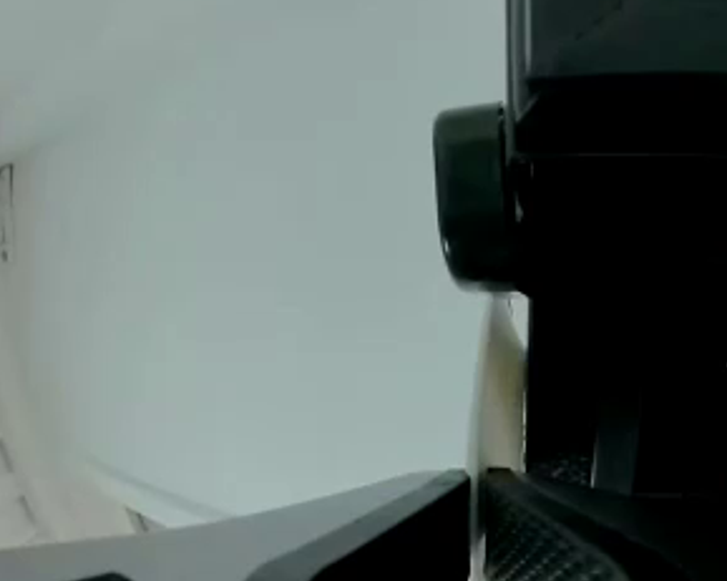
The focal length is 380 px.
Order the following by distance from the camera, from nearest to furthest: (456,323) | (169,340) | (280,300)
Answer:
(456,323), (280,300), (169,340)

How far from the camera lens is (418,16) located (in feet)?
1.46

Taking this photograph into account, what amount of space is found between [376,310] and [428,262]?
0.11m

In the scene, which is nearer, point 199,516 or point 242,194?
point 242,194

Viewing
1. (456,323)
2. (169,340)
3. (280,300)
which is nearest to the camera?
(456,323)

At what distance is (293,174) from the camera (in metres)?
0.58

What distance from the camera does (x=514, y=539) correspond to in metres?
0.09

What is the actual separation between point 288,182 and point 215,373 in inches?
15.91

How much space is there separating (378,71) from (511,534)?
21.39 inches

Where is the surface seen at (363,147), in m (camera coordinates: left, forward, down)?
(0.006, 0.519, -0.197)

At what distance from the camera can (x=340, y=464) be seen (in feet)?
2.14

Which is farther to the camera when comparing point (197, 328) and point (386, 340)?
point (197, 328)

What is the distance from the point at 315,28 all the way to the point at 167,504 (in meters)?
1.16

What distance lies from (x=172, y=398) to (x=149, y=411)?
0.414 ft

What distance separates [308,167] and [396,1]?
0.27 metres

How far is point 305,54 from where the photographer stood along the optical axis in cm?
53.9

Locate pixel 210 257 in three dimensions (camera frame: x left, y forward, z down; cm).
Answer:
(27.9, 70.8, -5.8)

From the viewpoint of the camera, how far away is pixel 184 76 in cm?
67.1

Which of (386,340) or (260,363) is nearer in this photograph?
(386,340)

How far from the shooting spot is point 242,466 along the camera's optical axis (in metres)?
0.79

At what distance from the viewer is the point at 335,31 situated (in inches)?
19.95

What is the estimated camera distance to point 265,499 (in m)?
0.78

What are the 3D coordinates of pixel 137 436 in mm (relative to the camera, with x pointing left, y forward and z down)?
(617, 980, 377)
